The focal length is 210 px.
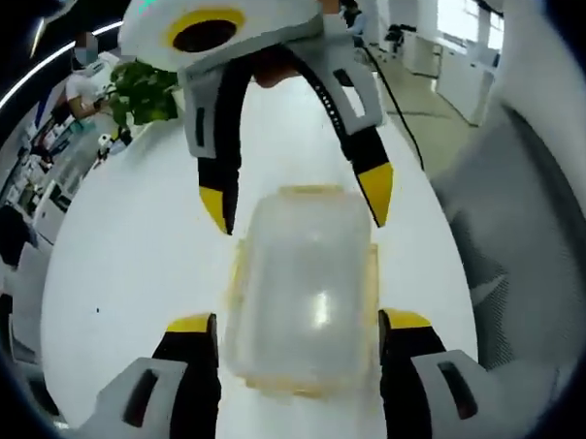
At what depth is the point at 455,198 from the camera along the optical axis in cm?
24.1

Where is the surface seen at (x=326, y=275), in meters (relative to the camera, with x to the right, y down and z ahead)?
(0.037, 0.063, 0.221)

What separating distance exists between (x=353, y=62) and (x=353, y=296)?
20.8cm

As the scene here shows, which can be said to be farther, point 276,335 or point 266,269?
point 266,269

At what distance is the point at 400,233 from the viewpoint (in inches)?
9.19

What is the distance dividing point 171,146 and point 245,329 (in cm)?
47.2

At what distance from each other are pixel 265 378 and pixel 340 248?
0.172m

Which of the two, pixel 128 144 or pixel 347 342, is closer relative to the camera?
pixel 347 342

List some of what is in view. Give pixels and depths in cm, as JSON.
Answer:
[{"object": "box", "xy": [307, 286], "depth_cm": 21.8}, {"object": "white table", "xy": [127, 266], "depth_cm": 26.7}]

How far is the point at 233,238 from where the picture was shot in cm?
26.5

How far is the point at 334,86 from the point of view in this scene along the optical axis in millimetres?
84

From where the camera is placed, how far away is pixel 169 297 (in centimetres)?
23.0

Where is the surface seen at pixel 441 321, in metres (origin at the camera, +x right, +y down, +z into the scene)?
(0.168, 0.116, 0.166)

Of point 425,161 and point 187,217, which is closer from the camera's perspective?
point 187,217

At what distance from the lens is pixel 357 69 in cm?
7.6

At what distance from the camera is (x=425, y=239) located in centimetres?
22.1

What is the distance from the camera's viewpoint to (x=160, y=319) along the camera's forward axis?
0.702ft

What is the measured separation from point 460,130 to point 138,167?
256.1cm
